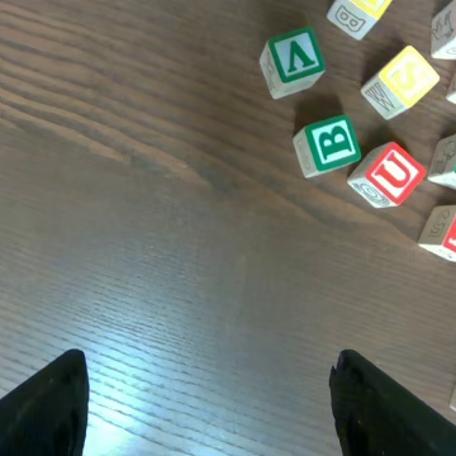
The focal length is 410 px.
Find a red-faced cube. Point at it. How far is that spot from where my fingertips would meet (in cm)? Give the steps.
Where the fingertips would meet: at (202, 374), depth ≈ 9.5 cm
Red-faced cube: at (388, 175), depth ≈ 25.8 cm
Forward = object depth − fingertip depth = 25.8 − 9.5 = 16.3 cm
Right of the fingertips ≈ 11.5 cm
Down from the fingertips ≈ -6.7 cm
Total distance = √(forward² + right² + down²) = √(16.3² + 11.5² + (-6.7)²) = 21.0 cm
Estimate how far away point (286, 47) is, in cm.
25.6
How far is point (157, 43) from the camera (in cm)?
28.3
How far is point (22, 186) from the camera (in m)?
0.279
